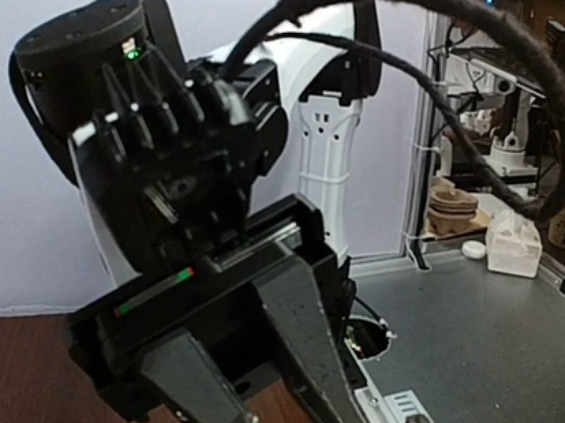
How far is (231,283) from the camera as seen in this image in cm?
14.3

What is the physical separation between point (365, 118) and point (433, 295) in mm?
314

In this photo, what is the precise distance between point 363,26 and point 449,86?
0.408 meters

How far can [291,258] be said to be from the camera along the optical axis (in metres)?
0.147

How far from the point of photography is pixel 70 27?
0.164m

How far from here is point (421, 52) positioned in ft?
2.293

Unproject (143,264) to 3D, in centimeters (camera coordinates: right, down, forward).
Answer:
(-3.4, 1.3, 10.8)

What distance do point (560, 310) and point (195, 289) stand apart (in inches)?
28.36

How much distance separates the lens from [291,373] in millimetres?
141

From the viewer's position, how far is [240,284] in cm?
14.2

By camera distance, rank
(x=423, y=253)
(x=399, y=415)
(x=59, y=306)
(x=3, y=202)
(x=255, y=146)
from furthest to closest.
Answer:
1. (x=423, y=253)
2. (x=59, y=306)
3. (x=3, y=202)
4. (x=399, y=415)
5. (x=255, y=146)

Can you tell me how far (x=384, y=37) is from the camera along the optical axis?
0.678 m

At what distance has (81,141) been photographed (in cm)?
8.1

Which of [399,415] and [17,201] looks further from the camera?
[17,201]

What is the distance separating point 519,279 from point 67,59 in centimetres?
80.9

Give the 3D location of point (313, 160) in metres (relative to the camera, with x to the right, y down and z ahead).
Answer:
(0.033, -0.055, 0.496)

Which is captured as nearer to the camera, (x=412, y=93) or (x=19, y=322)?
(x=19, y=322)

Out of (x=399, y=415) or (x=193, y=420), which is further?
(x=399, y=415)

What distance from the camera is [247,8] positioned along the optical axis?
61.4 cm

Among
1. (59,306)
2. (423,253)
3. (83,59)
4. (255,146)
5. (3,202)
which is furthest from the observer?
(423,253)

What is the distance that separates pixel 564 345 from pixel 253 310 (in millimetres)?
624

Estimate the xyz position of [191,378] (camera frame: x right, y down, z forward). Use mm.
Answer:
(-26, 47, 124)

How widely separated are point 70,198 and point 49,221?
0.053 meters
